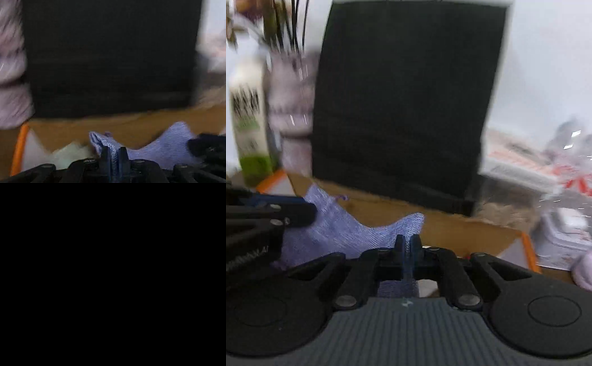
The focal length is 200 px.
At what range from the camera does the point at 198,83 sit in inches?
11.81

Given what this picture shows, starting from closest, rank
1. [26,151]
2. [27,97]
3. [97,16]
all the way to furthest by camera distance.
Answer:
1. [26,151]
2. [97,16]
3. [27,97]

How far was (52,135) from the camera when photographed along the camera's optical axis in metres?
0.234

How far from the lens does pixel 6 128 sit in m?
0.304

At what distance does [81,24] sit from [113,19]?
4.2 centimetres

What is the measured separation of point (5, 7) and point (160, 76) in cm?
24.1

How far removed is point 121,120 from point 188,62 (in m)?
0.133

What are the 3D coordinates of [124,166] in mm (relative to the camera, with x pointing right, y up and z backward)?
(6, -42, -104)

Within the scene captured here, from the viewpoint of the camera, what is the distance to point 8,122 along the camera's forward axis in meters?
0.301

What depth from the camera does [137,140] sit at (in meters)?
0.261

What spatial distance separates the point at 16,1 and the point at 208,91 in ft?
1.067

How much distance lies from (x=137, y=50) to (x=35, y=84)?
0.154m

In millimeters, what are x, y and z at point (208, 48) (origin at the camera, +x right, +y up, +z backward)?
(136, 64, -255)

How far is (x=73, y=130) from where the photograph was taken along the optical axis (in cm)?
23.7

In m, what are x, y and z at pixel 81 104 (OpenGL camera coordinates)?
(-0.048, -0.020, -0.297)

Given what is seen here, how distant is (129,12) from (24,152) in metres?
0.209

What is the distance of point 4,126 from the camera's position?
0.301 metres

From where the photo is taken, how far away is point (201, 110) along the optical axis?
0.861 ft

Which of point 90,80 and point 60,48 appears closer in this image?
point 60,48

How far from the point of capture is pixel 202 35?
325 millimetres

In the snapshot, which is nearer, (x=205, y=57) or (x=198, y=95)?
(x=205, y=57)

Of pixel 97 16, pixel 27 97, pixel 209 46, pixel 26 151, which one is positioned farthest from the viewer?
pixel 27 97
